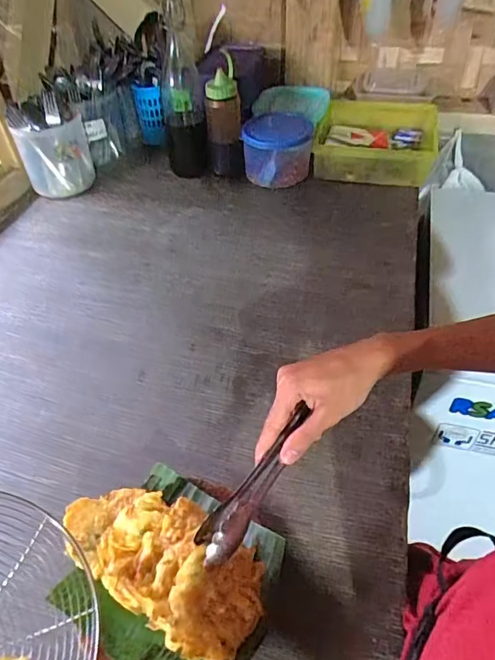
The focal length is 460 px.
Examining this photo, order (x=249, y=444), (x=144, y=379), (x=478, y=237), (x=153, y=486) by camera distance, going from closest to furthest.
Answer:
(x=153, y=486) < (x=249, y=444) < (x=144, y=379) < (x=478, y=237)

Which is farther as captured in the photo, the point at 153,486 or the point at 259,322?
the point at 259,322

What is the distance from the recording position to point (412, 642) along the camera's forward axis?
1.219ft

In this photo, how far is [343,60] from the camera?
1.116 metres

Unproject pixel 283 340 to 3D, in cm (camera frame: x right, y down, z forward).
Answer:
(5.2, 1.6, 67.5)

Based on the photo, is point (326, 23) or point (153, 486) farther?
point (326, 23)

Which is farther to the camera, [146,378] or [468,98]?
[468,98]

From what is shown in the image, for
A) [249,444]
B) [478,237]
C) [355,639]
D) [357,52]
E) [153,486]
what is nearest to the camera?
[355,639]

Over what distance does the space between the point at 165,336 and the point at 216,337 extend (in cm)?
7.6

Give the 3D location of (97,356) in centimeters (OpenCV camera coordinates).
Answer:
(-21.6, 4.0, 64.9)

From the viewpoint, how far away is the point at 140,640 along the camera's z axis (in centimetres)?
38.1

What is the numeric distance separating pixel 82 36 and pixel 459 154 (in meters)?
0.910

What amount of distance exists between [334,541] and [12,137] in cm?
92.5

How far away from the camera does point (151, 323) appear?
0.689m

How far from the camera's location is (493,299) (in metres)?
1.245

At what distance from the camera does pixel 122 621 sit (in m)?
0.392

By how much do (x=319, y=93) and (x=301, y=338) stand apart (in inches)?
27.25

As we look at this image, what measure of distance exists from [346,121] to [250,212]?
372 millimetres

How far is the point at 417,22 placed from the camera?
106.8 cm

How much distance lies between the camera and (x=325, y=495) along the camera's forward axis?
49.1cm

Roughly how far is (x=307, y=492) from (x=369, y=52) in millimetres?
980

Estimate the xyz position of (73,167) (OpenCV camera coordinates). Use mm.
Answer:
(-357, -331, 948)

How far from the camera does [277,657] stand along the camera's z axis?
0.383m
